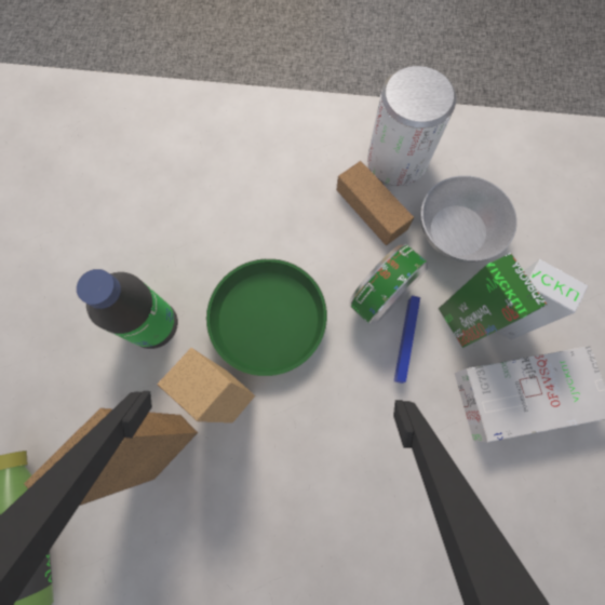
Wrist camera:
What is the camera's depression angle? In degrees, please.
74
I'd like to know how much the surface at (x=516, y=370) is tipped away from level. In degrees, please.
0
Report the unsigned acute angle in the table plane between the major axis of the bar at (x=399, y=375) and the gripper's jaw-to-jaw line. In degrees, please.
78
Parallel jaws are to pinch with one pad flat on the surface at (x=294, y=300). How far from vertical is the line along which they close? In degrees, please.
0
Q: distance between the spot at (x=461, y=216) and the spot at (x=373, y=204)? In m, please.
0.108
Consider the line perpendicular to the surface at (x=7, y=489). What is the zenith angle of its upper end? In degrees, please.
38
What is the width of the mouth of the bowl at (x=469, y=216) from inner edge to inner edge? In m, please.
0.098
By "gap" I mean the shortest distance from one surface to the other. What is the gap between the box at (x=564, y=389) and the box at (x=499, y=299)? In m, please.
0.024
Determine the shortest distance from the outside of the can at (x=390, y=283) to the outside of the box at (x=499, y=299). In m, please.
0.035
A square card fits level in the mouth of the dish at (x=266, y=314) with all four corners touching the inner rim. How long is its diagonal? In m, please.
0.120
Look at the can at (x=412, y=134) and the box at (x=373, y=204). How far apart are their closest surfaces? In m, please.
0.014
